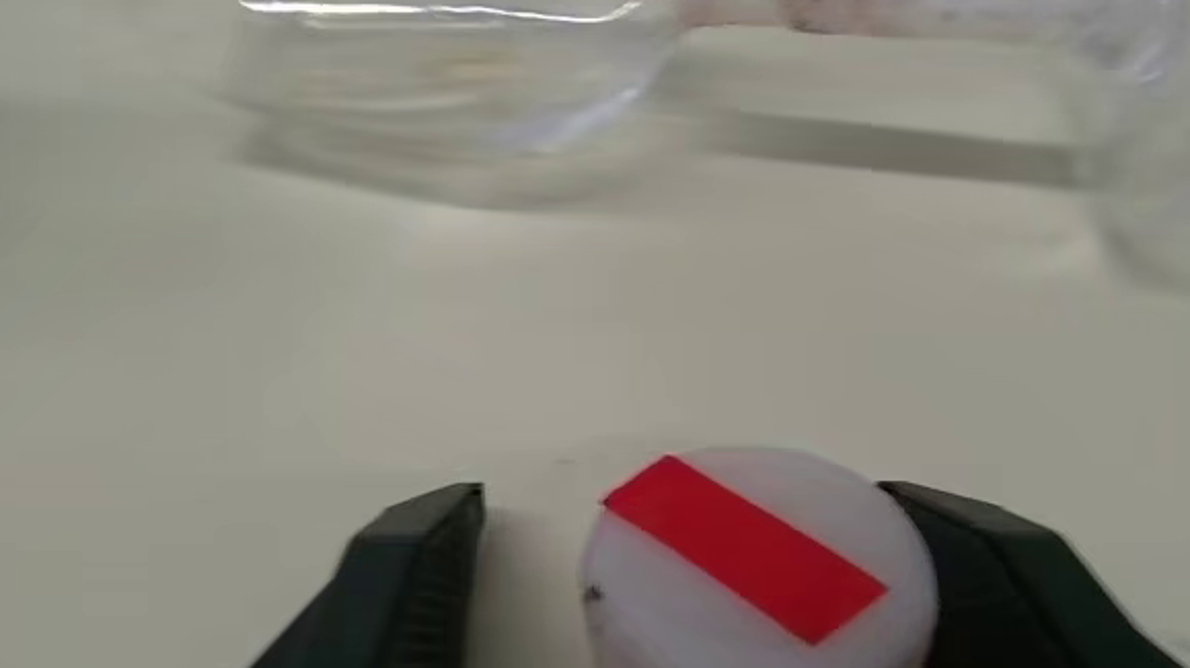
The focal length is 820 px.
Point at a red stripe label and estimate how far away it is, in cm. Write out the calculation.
Position in the image: (765, 560)
Endpoints: (639, 475), (852, 618)
Span in the image = sqrt((852 - 639)**2 + (618 - 475)**2) = 257 px
Real span ~ 2.8 cm
Distance from the camera = focal length * real span / span in the image = 820 * 2.8 / 257 = 8.9 cm
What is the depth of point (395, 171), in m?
0.173
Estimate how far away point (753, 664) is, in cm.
7.5
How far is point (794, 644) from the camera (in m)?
0.076
